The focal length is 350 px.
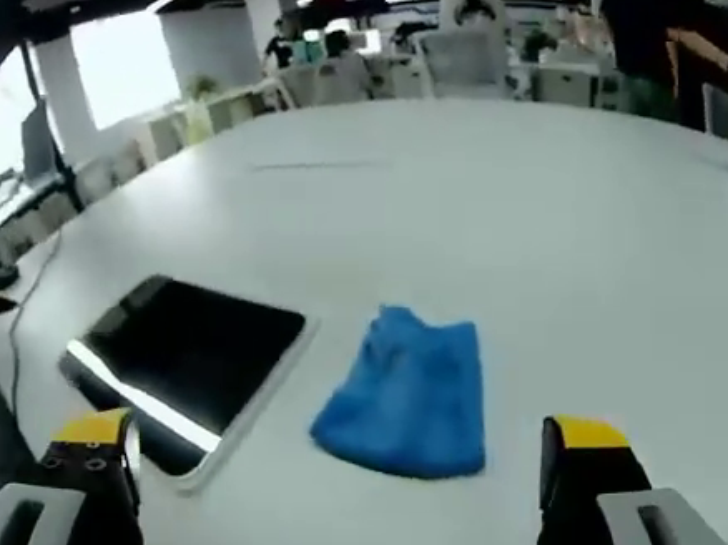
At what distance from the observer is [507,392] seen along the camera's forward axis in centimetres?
19.9

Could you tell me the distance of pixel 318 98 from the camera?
214.3 cm

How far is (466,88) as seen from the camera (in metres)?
1.60

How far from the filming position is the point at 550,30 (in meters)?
2.61

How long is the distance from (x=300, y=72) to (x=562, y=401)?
2.33 metres

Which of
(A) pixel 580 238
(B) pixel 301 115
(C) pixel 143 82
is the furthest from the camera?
(C) pixel 143 82

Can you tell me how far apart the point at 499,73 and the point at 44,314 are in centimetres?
188.3

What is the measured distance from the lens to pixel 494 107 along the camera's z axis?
0.86 m

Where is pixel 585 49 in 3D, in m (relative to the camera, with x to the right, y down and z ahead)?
(2.097, -1.970, 2.227)

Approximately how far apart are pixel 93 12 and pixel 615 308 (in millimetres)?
5711

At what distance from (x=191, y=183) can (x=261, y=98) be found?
388.8 centimetres

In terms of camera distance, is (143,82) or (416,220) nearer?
(416,220)

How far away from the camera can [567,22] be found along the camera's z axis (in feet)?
8.09

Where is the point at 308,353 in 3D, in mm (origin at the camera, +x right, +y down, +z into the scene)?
(-39, 58, 246)

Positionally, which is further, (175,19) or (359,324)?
(175,19)

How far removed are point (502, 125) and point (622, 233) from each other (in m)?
0.47

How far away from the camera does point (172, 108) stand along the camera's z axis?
150.12 inches

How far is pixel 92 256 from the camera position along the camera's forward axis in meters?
0.44

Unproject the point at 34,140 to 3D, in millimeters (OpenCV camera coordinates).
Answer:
(-954, -389, 626)

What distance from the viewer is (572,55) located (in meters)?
2.22

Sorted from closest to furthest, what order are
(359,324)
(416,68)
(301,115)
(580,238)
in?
(359,324) < (580,238) < (301,115) < (416,68)

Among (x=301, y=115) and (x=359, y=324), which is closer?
(x=359, y=324)

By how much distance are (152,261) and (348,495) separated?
0.38 meters
